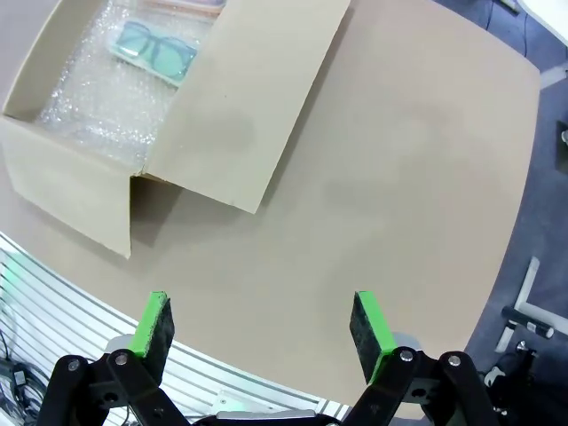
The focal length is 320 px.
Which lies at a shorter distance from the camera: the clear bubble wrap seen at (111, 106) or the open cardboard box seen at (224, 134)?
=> the open cardboard box
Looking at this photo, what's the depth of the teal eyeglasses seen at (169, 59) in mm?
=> 352 millimetres
